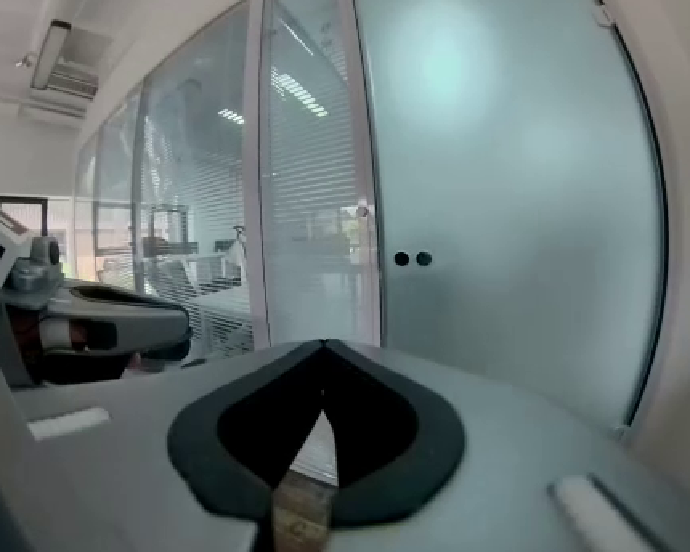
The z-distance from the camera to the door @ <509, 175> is 20.1 inches.
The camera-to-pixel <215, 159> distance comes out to 32.4 inches.
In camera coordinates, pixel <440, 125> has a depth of 21.4 inches.
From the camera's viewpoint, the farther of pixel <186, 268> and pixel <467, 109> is pixel <186, 268>.
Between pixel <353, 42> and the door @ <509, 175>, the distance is 24.4 inches.
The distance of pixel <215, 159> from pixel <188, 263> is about 19.5 inches.
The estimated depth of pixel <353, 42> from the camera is 21.2 inches.
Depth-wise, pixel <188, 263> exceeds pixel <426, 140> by 16.8 inches.
